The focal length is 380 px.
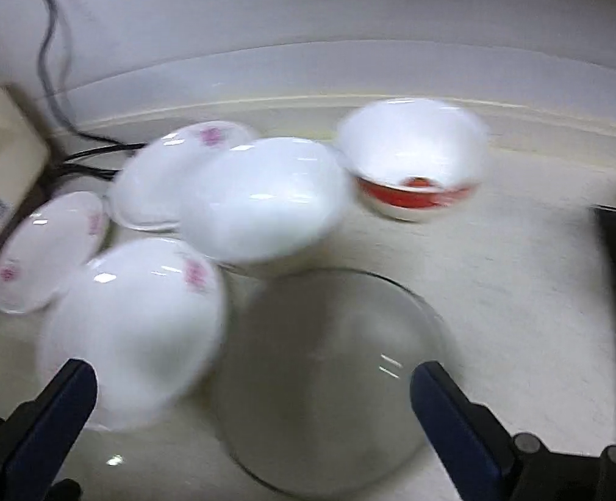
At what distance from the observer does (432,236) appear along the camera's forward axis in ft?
0.94

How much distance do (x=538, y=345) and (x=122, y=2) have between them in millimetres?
430

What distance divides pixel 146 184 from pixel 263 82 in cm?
16.4

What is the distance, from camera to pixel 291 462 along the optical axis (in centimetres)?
19.4

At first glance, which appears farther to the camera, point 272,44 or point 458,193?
point 272,44

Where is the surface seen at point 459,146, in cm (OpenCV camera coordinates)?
(11.9, -7.9, 26.8)

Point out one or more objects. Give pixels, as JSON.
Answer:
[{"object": "clear glass bowl", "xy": [325, 382]}]

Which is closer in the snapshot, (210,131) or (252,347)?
(252,347)

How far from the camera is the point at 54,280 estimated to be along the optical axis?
1.026 feet

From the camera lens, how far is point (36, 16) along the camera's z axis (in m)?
0.27

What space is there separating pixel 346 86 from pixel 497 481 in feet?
0.96

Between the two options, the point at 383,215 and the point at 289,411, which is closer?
the point at 289,411

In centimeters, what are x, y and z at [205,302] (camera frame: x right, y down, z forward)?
(-7.3, 3.7, 25.9)

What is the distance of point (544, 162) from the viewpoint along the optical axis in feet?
0.92

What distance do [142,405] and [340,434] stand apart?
131 millimetres

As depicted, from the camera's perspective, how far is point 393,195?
0.772 feet

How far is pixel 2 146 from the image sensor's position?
0.908ft

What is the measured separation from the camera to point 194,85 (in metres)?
0.32
